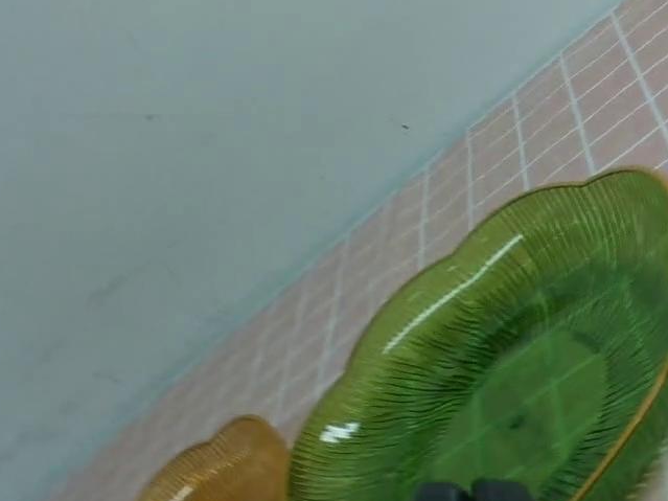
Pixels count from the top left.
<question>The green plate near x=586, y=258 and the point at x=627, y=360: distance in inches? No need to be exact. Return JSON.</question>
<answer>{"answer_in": 3}</answer>
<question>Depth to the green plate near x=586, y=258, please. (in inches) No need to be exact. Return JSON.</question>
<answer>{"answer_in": 18}</answer>
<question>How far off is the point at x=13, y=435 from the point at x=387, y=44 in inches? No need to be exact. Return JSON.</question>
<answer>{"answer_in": 22}</answer>
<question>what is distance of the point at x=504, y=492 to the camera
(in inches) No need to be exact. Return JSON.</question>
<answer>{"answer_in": 4}</answer>
